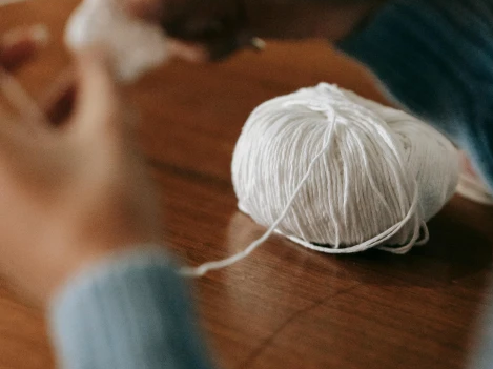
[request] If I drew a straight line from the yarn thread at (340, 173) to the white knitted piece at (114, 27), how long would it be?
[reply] 178 mm
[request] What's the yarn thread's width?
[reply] 87 mm
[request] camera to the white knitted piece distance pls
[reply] 526 mm
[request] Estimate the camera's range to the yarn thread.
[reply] 664 mm
